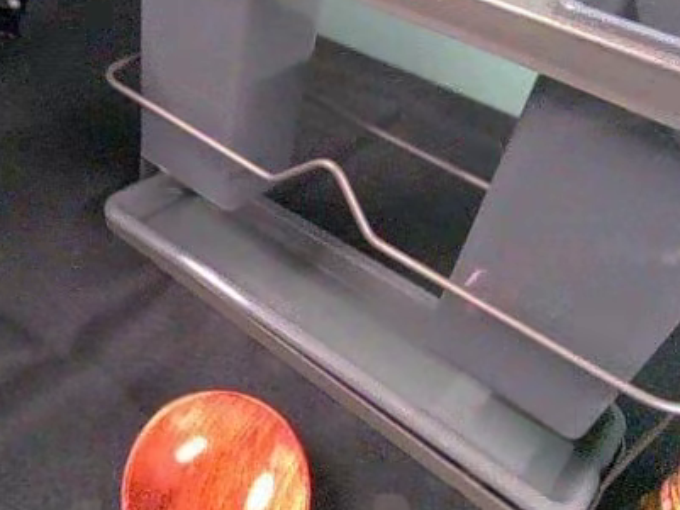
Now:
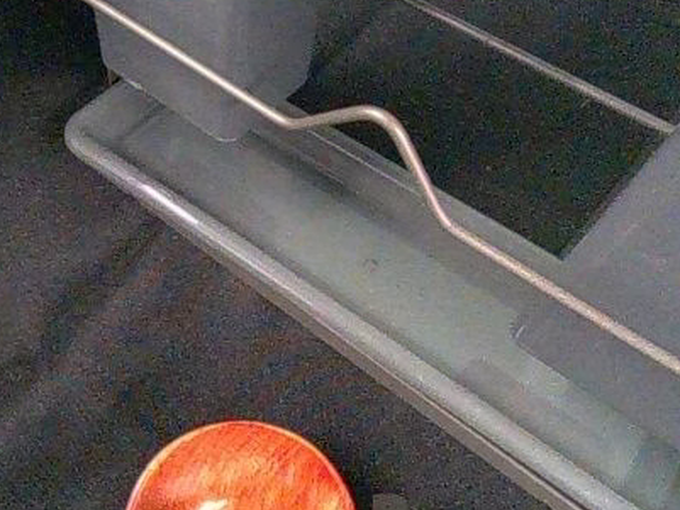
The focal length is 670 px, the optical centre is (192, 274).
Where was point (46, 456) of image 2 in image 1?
[65, 428]
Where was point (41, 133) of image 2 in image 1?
[83, 211]
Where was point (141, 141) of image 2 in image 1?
[162, 219]
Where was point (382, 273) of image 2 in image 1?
[340, 322]
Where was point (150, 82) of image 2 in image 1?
[173, 165]
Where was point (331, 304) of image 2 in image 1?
[298, 332]
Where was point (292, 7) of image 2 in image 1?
[279, 117]
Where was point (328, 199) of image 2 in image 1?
[301, 269]
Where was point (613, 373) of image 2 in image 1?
[494, 359]
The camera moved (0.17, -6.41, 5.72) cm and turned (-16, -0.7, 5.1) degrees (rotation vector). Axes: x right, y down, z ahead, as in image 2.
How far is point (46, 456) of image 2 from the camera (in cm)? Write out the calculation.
Same point in image 1: (65, 428)
Lens distortion: small
Without the rotation = (65, 428) rotated by (16, 0.7, -5.1) degrees = (82, 248)
Parallax in y = 248 - 456 = -208 px
Pixels from centre = 248 - 274 = -26 px
Depth = (focal length * move down - pixels from centre * move ahead) / parallax = (670 * (-6.41) - (-26) * 5.72) / (-208) = (-4294.7 - (-148.72)) / (-208) = -4145.98 / (-208) = 19.9 cm
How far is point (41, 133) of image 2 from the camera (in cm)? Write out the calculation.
Same point in image 1: (83, 211)
Lens distortion: small
Without the rotation = (83, 211) rotated by (16, 0.7, -5.1) degrees = (70, 23)
Parallax in y = 23 - 133 = -110 px
Pixels from centre = 23 - 274 = -251 px
Depth = (focal length * move down - pixels from centre * move ahead) / parallax = (670 * (-6.41) - (-251) * 5.72) / (-110) = (-4294.7 - (-1435.72)) / (-110) = -2858.98 / (-110) = 26.0 cm
